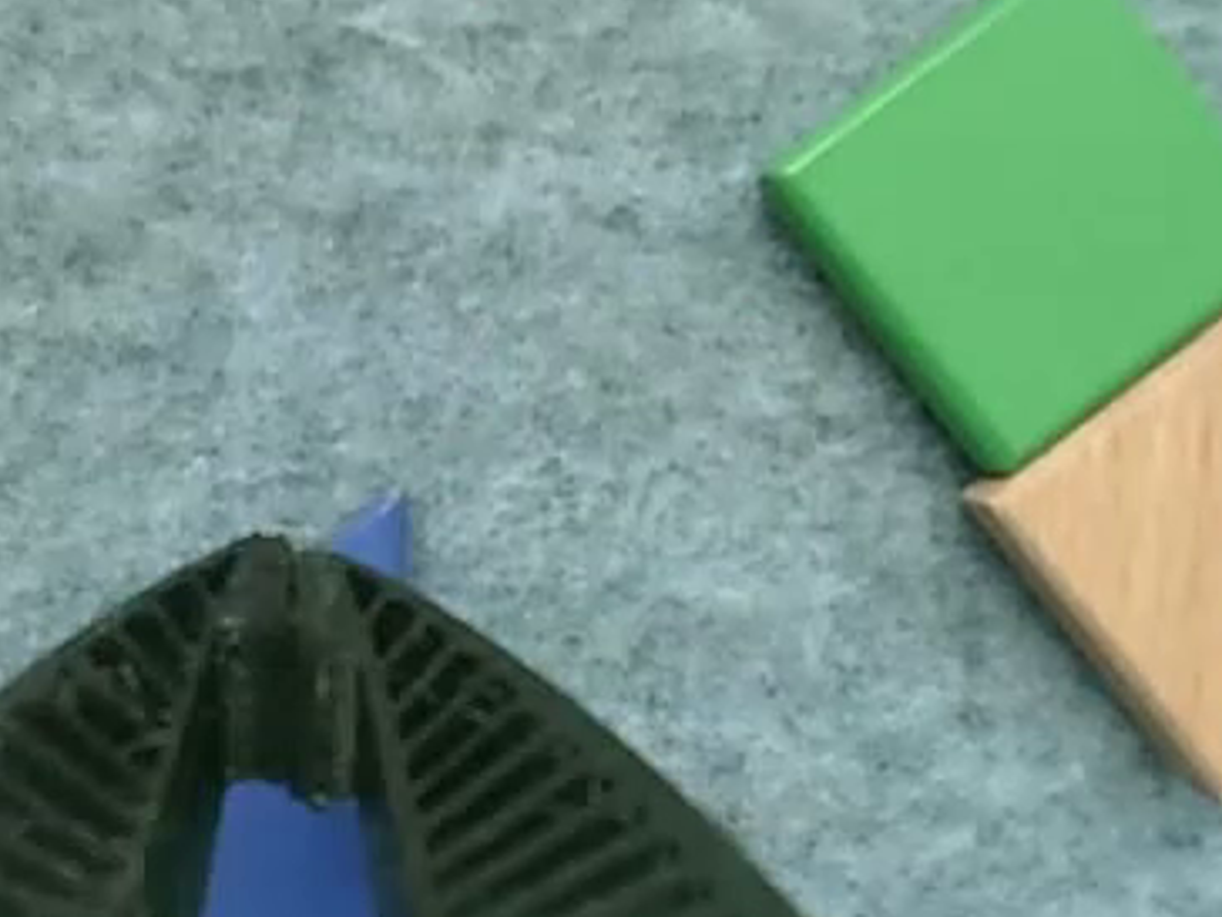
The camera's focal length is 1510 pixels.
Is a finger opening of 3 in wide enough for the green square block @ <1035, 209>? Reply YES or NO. YES
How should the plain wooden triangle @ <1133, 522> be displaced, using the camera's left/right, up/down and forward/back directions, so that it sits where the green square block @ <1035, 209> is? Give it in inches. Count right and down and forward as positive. [-0.3, -1.1, 0.0]
